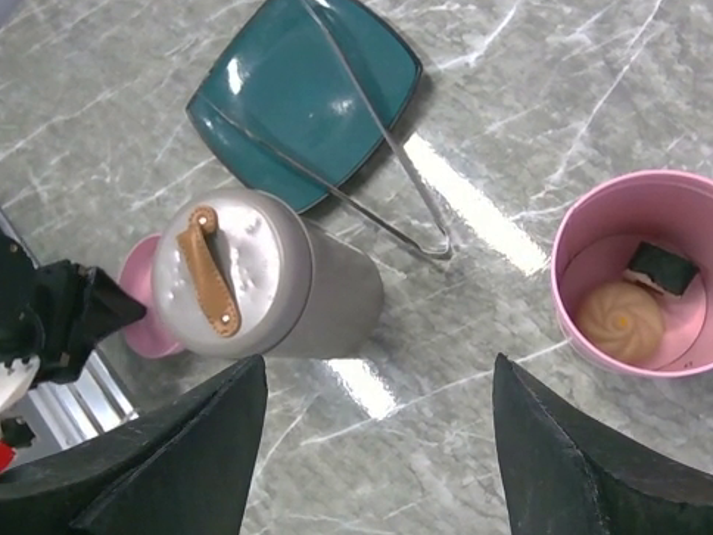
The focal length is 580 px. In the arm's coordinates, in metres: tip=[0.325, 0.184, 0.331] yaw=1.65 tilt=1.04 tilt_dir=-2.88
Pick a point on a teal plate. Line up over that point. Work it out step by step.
Teal plate: pixel (279, 84)
Going straight down, the gripper lands at: (515, 375)
Gap right in the picture: about -0.201 m
Gap up in the picture: about 0.260 m
Picture right, in the arm's axes = (cos(yaw), sin(yaw)) = (cos(1.65), sin(1.65)) = (-0.079, 0.997)
Picture up, in the arm's axes = (-sin(yaw), cos(yaw)) = (-0.997, -0.079)
Move = gap right * picture right + gap up * picture up = -0.201 * (-0.079, 0.997) + 0.260 * (-0.997, -0.079) = (-0.243, -0.221) m
Target = tip + move = (0.325, 0.184) + (-0.243, -0.221) = (0.082, -0.037) m
Distance to move = sqrt((-0.243)^2 + (-0.221)^2) = 0.328 m
Already lined up (within 0.02 m)? 0.328 >= 0.02, so no
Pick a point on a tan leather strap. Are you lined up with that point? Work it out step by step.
Tan leather strap: pixel (214, 294)
Going straight down, the gripper lands at: (515, 375)
Gap right in the picture: about -0.155 m
Gap up in the picture: about 0.046 m
Picture right, in the arm's axes = (cos(yaw), sin(yaw)) = (cos(1.65), sin(1.65)) = (-0.079, 0.997)
Picture up, in the arm's axes = (-sin(yaw), cos(yaw)) = (-0.997, -0.079)
Move = gap right * picture right + gap up * picture up = -0.155 * (-0.079, 0.997) + 0.046 * (-0.997, -0.079) = (-0.034, -0.158) m
Target = tip + move = (0.325, 0.184) + (-0.034, -0.158) = (0.291, 0.026) m
Distance to move = sqrt((-0.034)^2 + (-0.158)^2) = 0.162 m
Lined up (within 0.02 m)? 0.162 >= 0.02, so no
